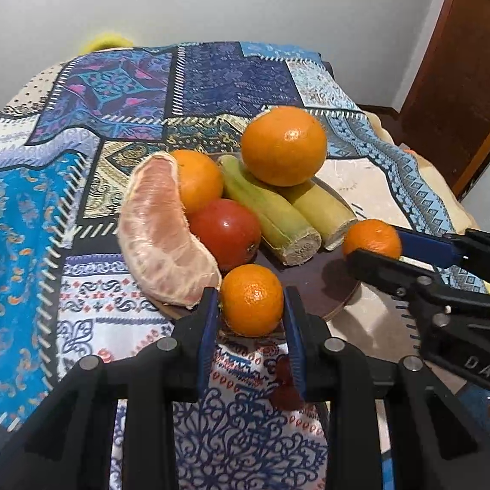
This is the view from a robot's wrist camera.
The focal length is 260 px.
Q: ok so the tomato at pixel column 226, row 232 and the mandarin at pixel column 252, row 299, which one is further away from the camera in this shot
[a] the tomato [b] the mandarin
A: [a]
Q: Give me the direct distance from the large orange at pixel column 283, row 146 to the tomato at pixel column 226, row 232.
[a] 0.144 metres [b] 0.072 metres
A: [b]
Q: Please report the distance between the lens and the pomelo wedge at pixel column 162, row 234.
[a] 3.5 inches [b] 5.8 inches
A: [b]
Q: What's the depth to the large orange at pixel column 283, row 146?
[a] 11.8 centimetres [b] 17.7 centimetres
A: [b]
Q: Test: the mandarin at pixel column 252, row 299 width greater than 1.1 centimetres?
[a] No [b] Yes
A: [b]
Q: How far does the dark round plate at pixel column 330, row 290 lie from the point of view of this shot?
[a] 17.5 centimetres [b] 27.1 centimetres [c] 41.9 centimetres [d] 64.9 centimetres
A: [a]
